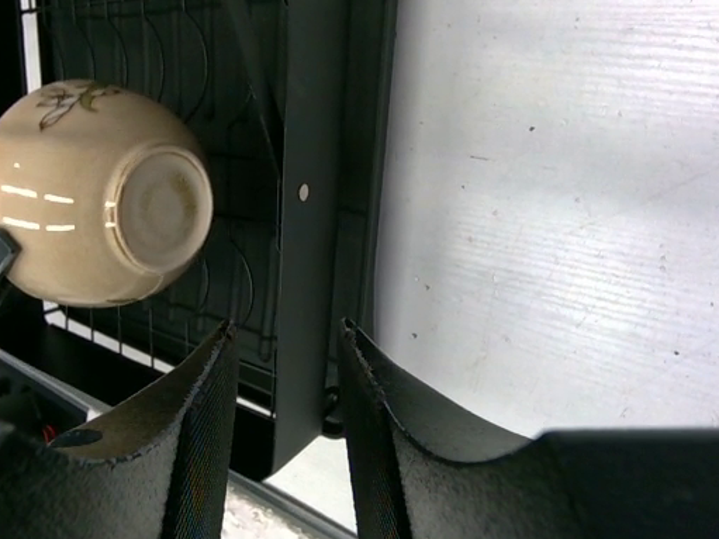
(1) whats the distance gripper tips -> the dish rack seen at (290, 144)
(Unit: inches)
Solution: The Euclidean distance from the gripper fingertips to the dish rack seen at (290, 144) is 4.2 inches.
